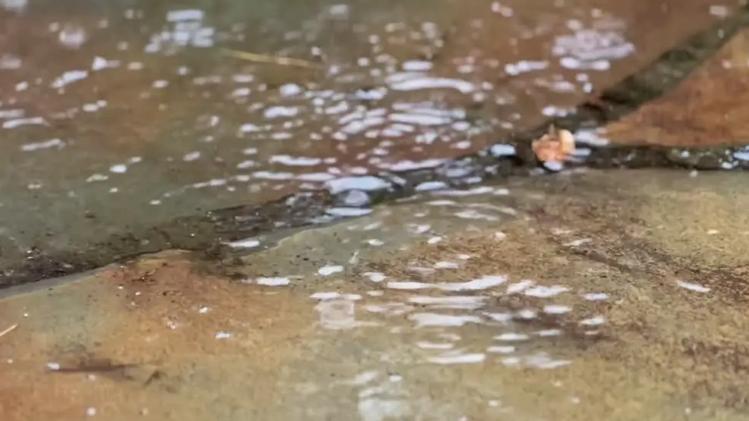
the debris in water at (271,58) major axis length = 55 mm
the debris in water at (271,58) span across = 4 mm
